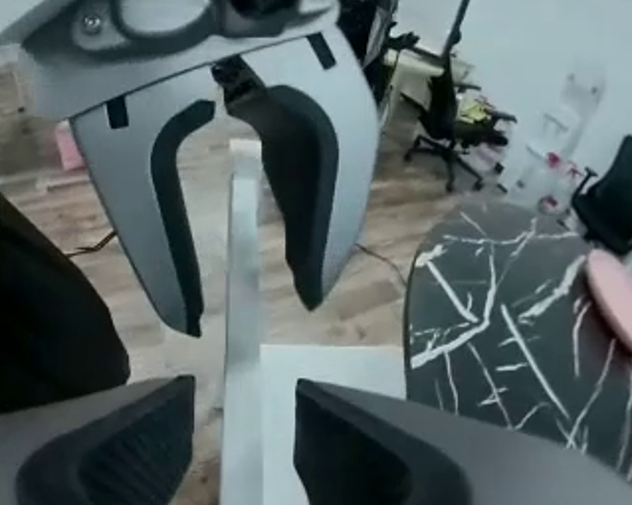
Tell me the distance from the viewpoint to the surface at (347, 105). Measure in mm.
124 mm.

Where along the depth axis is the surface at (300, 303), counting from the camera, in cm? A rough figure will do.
117 cm.

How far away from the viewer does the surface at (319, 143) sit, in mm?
126 mm.

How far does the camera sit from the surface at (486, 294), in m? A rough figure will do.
0.42 m.

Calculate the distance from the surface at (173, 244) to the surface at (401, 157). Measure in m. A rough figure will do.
2.35 m.

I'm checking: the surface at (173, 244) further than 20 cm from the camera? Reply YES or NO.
NO.

